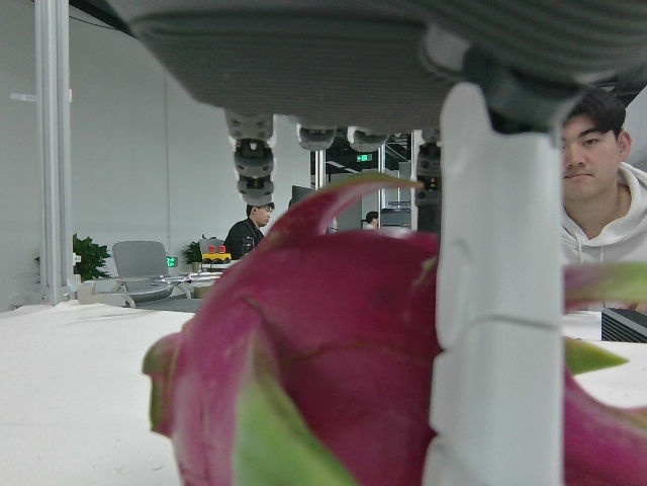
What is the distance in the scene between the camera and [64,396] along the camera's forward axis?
11.54 inches

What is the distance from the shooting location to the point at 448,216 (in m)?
0.071

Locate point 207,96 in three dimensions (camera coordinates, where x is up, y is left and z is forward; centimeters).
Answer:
(2.9, 2.4, 9.6)

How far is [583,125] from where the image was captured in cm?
102.6

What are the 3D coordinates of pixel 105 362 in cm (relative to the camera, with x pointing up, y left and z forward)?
(-9.6, 17.2, 36.7)

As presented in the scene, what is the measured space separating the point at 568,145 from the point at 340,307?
3.680 ft

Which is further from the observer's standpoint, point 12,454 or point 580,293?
point 12,454

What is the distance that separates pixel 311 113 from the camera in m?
0.100

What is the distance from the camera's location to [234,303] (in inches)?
4.15

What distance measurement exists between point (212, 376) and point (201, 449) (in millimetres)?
18

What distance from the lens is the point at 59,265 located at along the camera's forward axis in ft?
2.058

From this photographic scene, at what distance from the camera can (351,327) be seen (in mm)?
91

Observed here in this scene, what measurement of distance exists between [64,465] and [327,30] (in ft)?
0.720

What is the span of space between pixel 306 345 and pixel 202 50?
0.058m

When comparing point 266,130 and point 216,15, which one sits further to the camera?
point 266,130

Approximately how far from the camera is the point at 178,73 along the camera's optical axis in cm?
8.9

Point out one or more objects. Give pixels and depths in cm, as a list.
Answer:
- fruit (324,354): 9.1 cm

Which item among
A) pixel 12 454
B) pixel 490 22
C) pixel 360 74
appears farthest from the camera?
pixel 12 454
